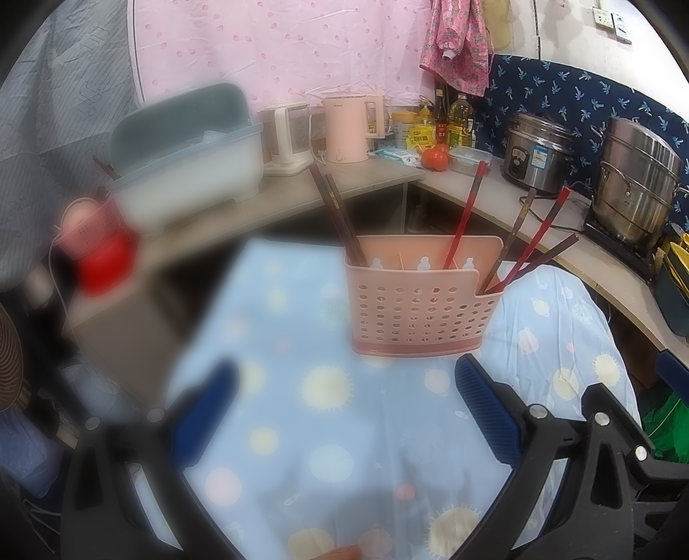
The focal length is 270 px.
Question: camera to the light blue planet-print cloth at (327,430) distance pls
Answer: Roughly 26.5 centimetres

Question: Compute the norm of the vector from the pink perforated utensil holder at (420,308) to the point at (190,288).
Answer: Roughly 78.7 centimetres

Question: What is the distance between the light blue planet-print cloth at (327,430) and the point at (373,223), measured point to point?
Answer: Roughly 83.8 centimetres

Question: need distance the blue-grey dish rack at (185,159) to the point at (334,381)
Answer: Roughly 52.2 centimetres

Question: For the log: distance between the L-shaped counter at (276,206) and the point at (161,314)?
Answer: Roughly 40.4 centimetres

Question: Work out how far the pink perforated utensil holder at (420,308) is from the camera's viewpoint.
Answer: Roughly 27.9 centimetres

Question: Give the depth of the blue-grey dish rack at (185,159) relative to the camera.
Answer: Roughly 44.9 centimetres

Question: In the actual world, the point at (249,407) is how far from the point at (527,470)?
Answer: Roughly 31.4 centimetres

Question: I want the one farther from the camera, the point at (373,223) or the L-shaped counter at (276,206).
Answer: The point at (373,223)

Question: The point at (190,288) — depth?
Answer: Roughly 78.7 centimetres

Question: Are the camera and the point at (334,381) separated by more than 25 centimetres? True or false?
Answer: True

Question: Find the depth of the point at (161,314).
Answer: Roughly 55.5 centimetres

